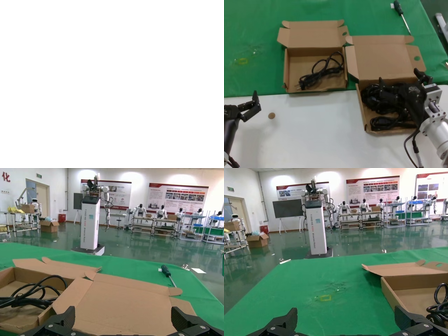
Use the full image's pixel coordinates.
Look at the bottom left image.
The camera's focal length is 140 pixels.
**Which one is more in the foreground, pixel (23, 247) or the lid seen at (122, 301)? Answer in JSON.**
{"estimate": "lid seen at (122, 301)"}

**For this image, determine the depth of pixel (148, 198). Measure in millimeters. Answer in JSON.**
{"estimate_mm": 6203}

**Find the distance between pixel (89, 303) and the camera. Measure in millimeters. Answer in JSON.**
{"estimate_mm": 357}

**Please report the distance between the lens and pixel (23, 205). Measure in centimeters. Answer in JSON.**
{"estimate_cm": 447.2}

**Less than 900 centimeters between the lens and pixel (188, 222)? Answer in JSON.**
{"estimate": true}

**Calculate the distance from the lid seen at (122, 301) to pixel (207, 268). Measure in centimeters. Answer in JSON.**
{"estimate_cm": 336.7}

